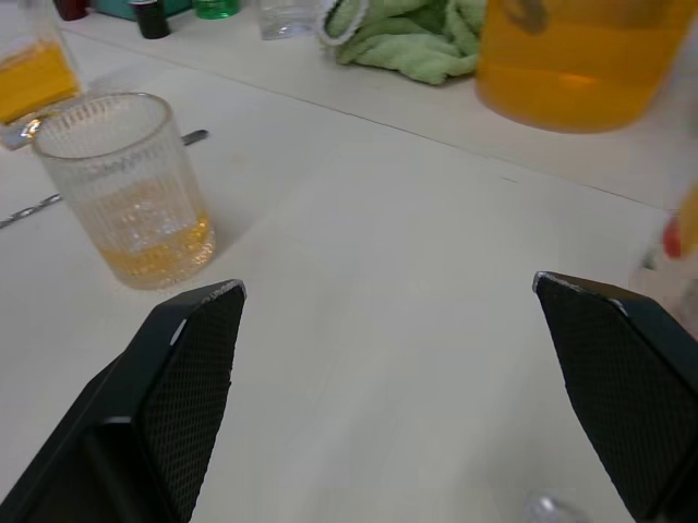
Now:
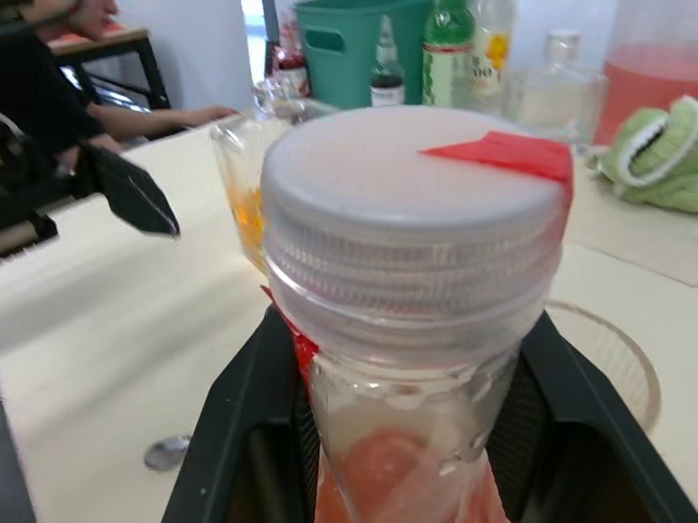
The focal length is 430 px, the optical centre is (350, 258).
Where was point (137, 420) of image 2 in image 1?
out of view
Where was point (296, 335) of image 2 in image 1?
out of view
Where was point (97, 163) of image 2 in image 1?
out of view
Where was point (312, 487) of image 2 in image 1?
on the gripper
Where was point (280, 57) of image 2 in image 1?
out of view
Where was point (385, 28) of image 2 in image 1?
out of view
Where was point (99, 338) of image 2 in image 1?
out of view
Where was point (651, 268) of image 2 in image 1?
[335, 109]
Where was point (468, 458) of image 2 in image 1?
out of view
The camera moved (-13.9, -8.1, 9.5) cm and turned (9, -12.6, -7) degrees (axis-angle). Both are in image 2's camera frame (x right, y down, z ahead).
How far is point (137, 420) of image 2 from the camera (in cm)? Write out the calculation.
Match in image 1: out of view, so can't triangulate
Estimated depth ~ 24.8 cm
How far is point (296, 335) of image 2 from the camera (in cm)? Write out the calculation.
Match in image 1: out of view, so can't triangulate
Estimated depth ~ 6.3 cm
